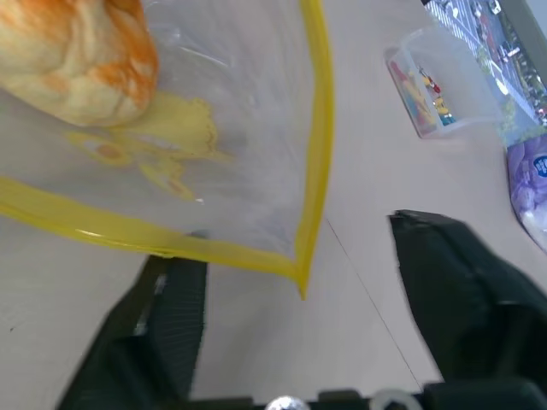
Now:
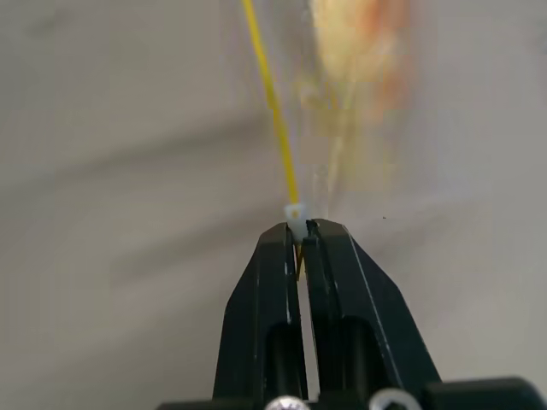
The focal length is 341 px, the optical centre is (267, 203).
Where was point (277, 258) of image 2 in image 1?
on the gripper
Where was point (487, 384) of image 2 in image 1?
on the gripper
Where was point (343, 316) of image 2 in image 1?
on the gripper
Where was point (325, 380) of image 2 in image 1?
on the gripper
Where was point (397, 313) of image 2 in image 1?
on the gripper
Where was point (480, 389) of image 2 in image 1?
on the gripper
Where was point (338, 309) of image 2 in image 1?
on the gripper
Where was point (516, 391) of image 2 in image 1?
on the gripper
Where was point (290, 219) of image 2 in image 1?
moved
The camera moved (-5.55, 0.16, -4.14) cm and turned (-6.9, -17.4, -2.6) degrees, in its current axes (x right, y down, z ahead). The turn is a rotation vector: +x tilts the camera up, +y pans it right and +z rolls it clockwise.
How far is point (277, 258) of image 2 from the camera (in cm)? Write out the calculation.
Same point in image 1: it moves with the camera, so can't triangulate
Depth by eye ≈ 7.8 cm
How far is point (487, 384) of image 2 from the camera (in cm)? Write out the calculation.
Same point in image 1: it moves with the camera, so can't triangulate
Depth by eye ≈ 4.8 cm
